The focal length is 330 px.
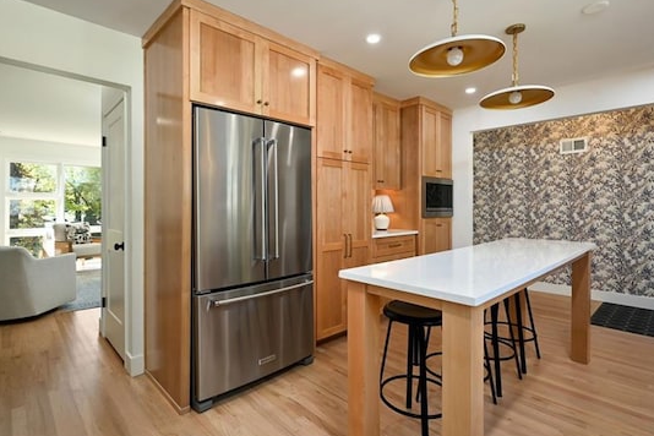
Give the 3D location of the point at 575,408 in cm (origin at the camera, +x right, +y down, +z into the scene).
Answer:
(153, 117, 209)

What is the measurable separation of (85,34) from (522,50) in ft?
11.3

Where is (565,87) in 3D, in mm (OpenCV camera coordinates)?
(2702, -1483, 3714)

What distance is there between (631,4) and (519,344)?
2.45 m

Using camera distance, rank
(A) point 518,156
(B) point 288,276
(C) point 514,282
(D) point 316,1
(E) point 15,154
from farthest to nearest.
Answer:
1. (E) point 15,154
2. (A) point 518,156
3. (B) point 288,276
4. (D) point 316,1
5. (C) point 514,282

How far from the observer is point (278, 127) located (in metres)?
2.45

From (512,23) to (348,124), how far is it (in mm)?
1488

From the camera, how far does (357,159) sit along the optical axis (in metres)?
3.28

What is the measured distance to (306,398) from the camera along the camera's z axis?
224cm

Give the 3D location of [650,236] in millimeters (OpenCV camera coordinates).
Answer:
(3824, 218, 3928)

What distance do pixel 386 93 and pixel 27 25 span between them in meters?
3.26

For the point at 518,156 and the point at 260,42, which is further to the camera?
the point at 518,156

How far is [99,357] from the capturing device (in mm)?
2849

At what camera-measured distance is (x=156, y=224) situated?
7.81ft

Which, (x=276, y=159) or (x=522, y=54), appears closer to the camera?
(x=276, y=159)

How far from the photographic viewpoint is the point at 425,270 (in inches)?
67.9

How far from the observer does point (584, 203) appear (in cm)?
436

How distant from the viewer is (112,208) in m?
3.04

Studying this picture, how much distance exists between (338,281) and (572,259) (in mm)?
1790

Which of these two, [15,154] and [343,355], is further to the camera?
[15,154]

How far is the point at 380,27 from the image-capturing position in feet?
7.97

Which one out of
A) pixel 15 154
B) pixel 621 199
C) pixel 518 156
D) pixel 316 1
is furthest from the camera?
pixel 15 154

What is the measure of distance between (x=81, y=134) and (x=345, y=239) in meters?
5.69
